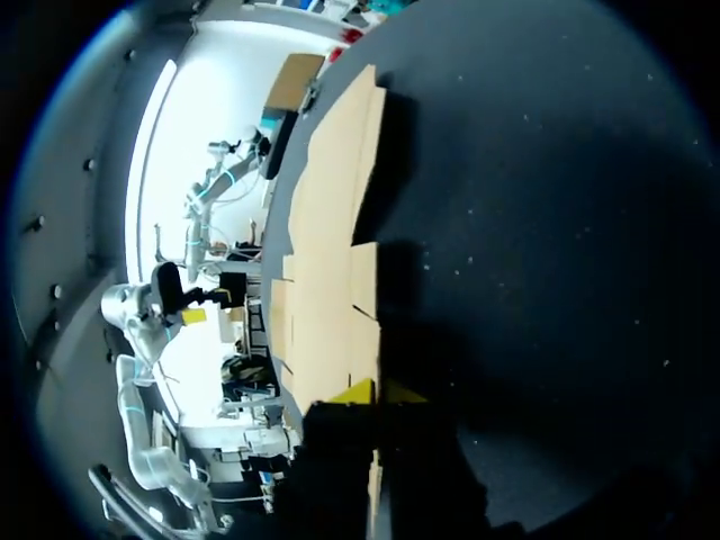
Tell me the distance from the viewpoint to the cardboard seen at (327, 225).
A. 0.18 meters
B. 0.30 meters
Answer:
A
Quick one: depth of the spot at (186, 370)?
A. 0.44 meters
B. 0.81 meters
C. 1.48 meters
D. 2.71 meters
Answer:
D
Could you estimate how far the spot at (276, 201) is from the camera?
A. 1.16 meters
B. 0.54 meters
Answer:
B
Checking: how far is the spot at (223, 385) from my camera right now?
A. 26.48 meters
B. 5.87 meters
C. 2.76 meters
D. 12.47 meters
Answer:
C
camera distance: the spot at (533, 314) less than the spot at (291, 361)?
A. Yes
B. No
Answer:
A
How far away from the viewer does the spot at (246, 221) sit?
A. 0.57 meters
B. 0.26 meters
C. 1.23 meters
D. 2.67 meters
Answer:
D
